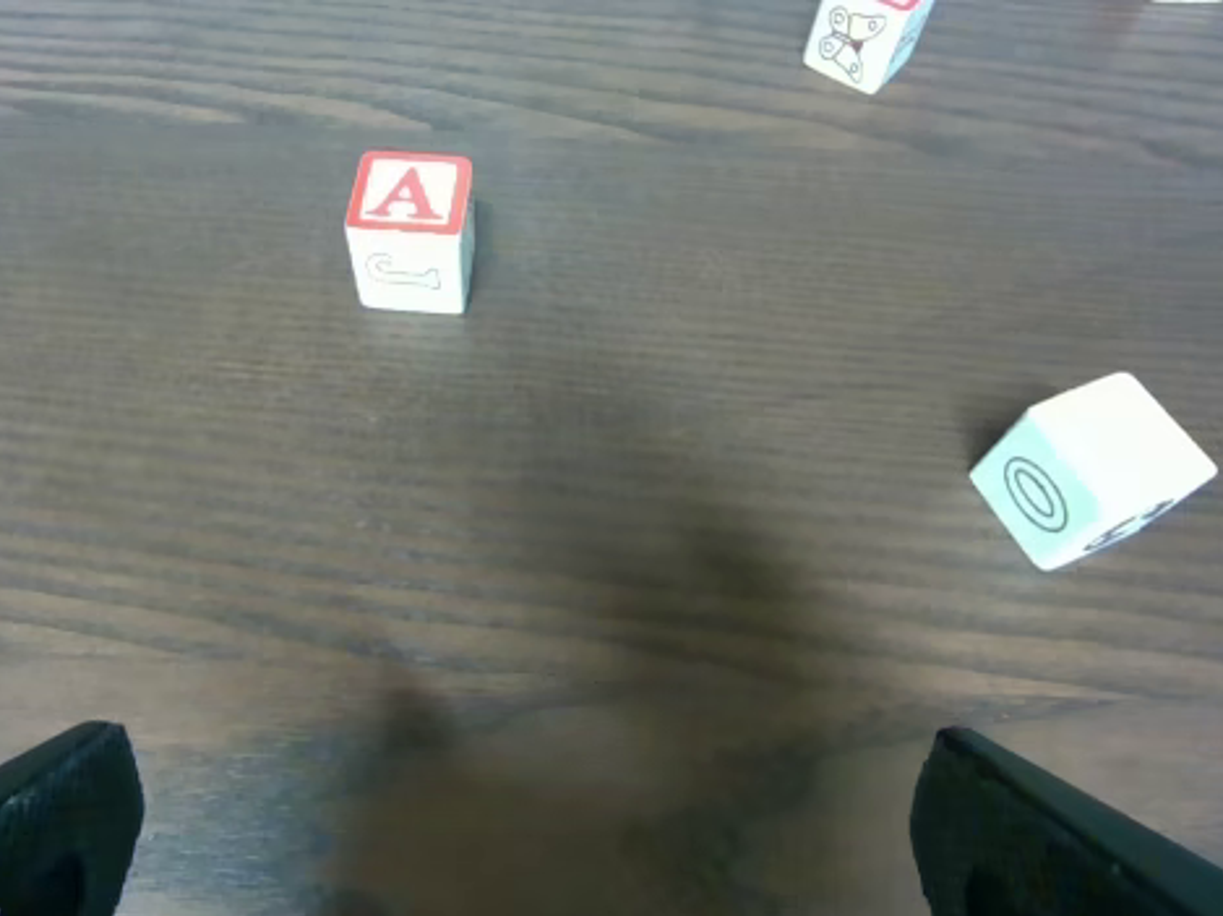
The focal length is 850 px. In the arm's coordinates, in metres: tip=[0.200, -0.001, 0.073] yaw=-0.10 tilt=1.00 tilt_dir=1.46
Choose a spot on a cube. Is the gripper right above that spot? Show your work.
Cube: pixel (864, 37)
Where the gripper would land: (504, 863)
Error right in the image ≈ 0.116 m
Error up in the image ≈ 0.250 m
Image right, in the arm's axes = (cos(yaw), sin(yaw)) = (cos(-0.10), sin(-0.10)) = (0.995, -0.100)
Image up, in the arm's axes = (-sin(yaw), cos(yaw)) = (0.100, 0.995)
Move = error right · image right + error up · image up = 0.116 · (0.995, -0.100) + 0.250 · (0.100, 0.995) = (0.140, 0.237) m
Target = tip + move = (0.200, -0.001) + (0.140, 0.237) = (0.340, 0.236) m
Distance to move = √(0.140² + 0.237²) = 0.275 m
Lined up (within 0.02 m)? 0.275 ≥ 0.02, so no
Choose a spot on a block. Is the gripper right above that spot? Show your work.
Block: pixel (1096, 465)
Where the gripper would land: (504, 863)
Error right in the image ≈ 0.127 m
Error up in the image ≈ 0.077 m
Image right, in the arm's axes = (cos(yaw), sin(yaw)) = (cos(-0.10), sin(-0.10)) = (0.995, -0.100)
Image up, in the arm's axes = (-sin(yaw), cos(yaw)) = (0.100, 0.995)
Move = error right · image right + error up · image up = 0.127 · (0.995, -0.100) + 0.077 · (0.100, 0.995) = (0.134, 0.064) m
Target = tip + move = (0.200, -0.001) + (0.134, 0.064) = (0.334, 0.063) m
Distance to move = √(0.134² + 0.064²) = 0.148 m
Lined up (within 0.02 m)? 0.148 ≥ 0.02, so no
